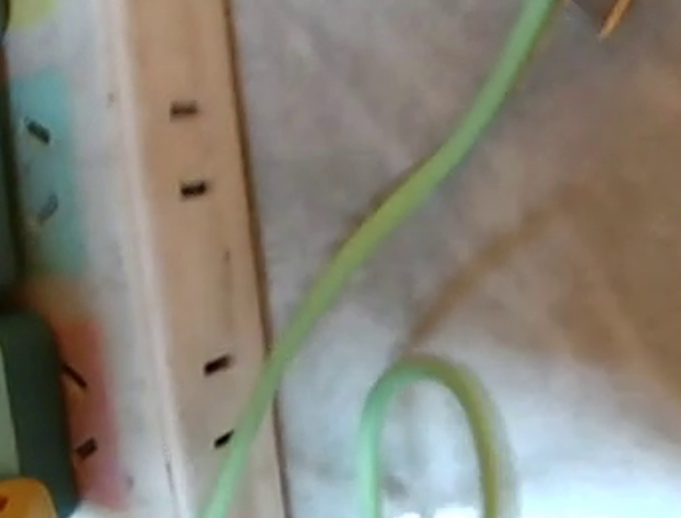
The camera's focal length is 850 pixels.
Prompt: Which of these two is further from the camera: the surface at x=368, y=207, the surface at x=644, y=369?
Response: The surface at x=368, y=207.

Prompt: how far the surface at x=194, y=17 from the white power strip located at x=160, y=15
(in mm)
Response: Approx. 8 millimetres.

Prompt: camera to the surface at x=88, y=41 distance pls
(in mm)
Response: Approx. 126 millimetres.

Prompt: Depth to the white power strip located at x=160, y=15, please. (in mm)
Response: Approx. 131 millimetres.

